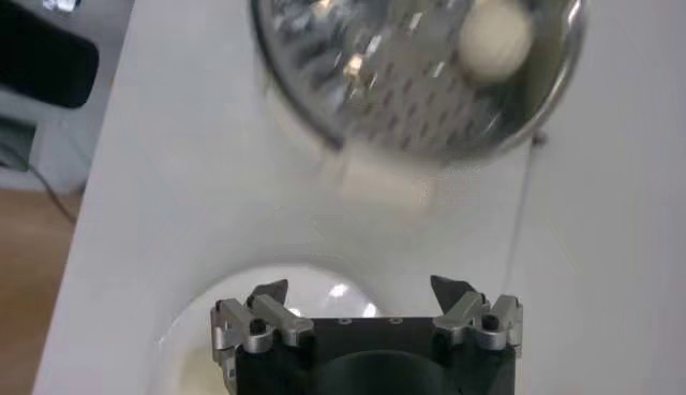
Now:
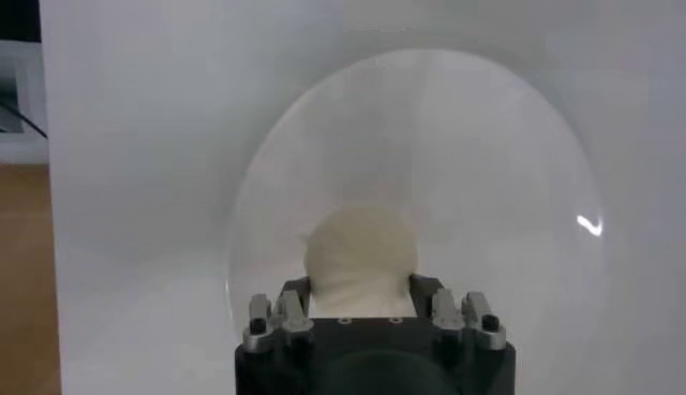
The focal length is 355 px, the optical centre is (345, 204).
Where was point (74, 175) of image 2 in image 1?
[73, 295]
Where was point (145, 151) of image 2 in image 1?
[119, 287]
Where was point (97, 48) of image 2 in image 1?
[108, 224]
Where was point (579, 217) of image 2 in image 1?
hidden
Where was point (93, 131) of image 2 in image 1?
[92, 271]
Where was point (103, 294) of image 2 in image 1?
[68, 369]
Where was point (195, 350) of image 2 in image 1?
out of view
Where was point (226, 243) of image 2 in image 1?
[154, 349]
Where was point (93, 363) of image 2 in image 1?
out of view
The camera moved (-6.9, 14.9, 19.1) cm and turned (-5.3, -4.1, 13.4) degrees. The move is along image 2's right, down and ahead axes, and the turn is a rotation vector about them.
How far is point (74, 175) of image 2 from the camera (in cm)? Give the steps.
In image 1: (73, 295)
Lens distortion: small
With the camera's turn undone = (73, 295) rotated by (5.3, 4.1, -13.4) degrees = (140, 311)
Shift in y = 311 - 175 = 136 px
Pixels from centre = 311 - 204 = 107 px
Depth = (focal length * move down - pixels from centre * move ahead) / shift = (355 * 14.9 - 107 * 19.1) / 136 = (5289.5 - 2043.7) / 136 = 3245.8 / 136 = 23.9 cm
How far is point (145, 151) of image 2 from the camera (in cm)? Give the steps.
In image 1: (119, 287)
Lens distortion: small
With the camera's turn undone = (119, 287) rotated by (5.3, 4.1, -13.4) degrees = (177, 295)
Shift in y = 295 - 151 = 144 px
Pixels from centre = 295 - 204 = 91 px
Depth = (focal length * move down - pixels from centre * move ahead) / shift = (355 * 14.9 - 91 * 19.1) / 144 = (5289.5 - 1738.1) / 144 = 3551.4 / 144 = 24.7 cm
